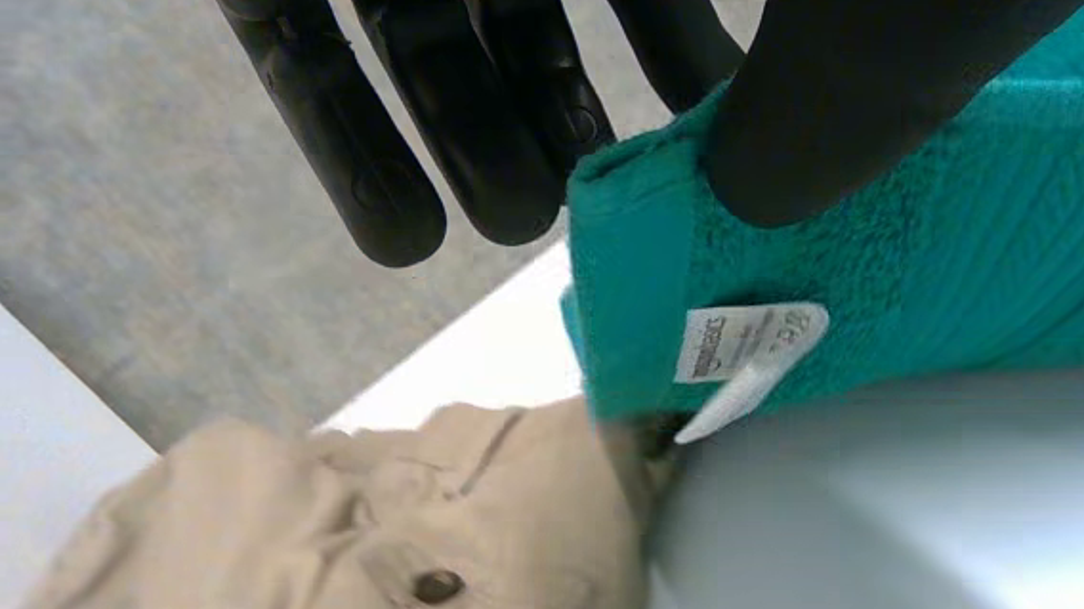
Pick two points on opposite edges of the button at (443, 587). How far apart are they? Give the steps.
Physical size ≈ 1.6 cm
Endpoints: (415, 587), (464, 587)
Size in the image = 464 - 415 = 49 px
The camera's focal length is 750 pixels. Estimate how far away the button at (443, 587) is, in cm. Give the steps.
Depth = focal length * physical size / size in the image = 750 * 1.6 / 49 = 24.5 cm
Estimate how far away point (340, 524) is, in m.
0.328
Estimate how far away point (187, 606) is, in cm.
31.0
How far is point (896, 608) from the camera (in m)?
0.166
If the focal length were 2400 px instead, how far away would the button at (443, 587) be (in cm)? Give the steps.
Depth = focal length * physical size / size in the image = 2400 * 1.6 / 49 = 78.4 cm
